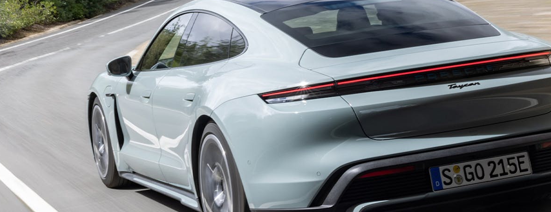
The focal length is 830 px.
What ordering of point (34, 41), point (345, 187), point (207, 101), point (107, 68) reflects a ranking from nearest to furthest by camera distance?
1. point (345, 187)
2. point (207, 101)
3. point (107, 68)
4. point (34, 41)

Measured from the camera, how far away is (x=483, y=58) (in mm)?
3842

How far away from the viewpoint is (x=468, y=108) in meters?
3.74

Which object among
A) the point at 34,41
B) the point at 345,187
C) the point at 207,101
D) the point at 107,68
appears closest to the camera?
the point at 345,187

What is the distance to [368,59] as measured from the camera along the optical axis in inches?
151

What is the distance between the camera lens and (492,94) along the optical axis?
12.4ft

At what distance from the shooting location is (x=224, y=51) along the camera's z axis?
4.60 metres

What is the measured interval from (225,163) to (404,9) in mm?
1333

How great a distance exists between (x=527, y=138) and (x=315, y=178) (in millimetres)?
989

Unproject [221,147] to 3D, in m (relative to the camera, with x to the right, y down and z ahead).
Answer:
(-0.27, 0.21, 4.19)

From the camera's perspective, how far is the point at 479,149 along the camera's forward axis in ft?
12.2

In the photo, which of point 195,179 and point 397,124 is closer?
point 397,124

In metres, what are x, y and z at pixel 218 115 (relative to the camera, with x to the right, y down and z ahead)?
(-0.28, 0.05, 4.11)

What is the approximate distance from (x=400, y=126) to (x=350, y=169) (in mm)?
290

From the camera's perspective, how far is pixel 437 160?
12.1 ft

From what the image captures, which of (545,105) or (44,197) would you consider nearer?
(545,105)

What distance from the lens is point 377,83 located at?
3706mm

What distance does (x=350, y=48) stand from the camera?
4011 mm

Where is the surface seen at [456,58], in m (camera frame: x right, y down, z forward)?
(0.81, -0.21, 3.80)

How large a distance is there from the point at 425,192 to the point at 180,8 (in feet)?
8.90

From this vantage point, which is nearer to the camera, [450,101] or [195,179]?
[450,101]

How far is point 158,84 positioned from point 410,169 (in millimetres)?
2031

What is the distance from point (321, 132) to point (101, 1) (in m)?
38.2
